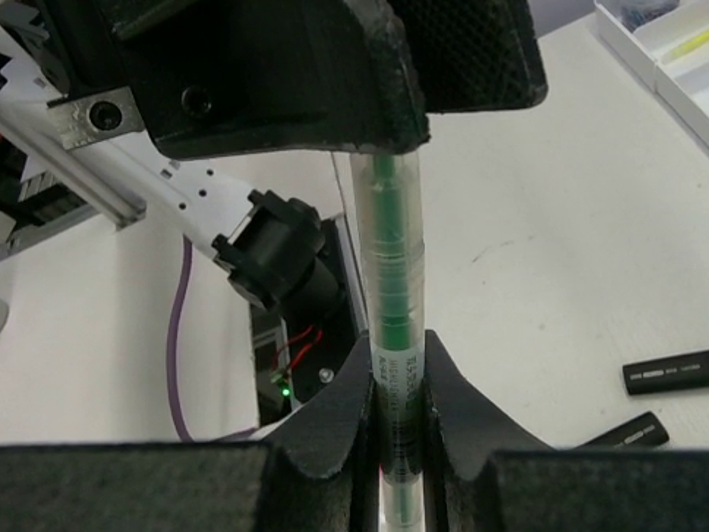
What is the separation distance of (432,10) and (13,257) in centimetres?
95.8

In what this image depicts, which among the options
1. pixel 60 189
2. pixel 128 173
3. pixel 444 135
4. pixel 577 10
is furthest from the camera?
pixel 60 189

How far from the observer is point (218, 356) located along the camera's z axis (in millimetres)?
612

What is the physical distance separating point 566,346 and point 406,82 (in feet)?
1.417

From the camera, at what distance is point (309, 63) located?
82mm

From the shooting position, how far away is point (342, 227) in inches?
24.92

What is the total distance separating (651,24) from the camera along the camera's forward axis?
0.546 m

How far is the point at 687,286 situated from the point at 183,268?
0.535m

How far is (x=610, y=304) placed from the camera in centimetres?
45.9

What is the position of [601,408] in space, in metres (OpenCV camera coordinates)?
(0.187, 0.108, 0.421)

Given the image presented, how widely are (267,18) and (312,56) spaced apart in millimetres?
12

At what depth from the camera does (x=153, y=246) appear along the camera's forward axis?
757 millimetres

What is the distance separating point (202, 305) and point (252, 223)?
0.223 meters

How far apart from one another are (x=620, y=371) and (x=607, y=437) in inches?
2.24

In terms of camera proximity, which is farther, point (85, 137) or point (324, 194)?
point (324, 194)

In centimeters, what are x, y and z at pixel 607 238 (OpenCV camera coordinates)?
(22.4, -2.5, 49.1)

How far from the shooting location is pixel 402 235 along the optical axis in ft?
0.279

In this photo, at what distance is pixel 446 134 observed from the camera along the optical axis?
64.8 centimetres

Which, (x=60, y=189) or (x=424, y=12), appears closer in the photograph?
(x=424, y=12)

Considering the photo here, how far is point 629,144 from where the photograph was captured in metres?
0.531

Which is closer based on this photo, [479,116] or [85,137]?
[85,137]

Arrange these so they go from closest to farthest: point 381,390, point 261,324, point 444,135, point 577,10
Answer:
1. point 381,390
2. point 261,324
3. point 444,135
4. point 577,10

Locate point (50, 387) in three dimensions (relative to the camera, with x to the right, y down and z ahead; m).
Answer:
(-0.351, 0.141, 0.701)
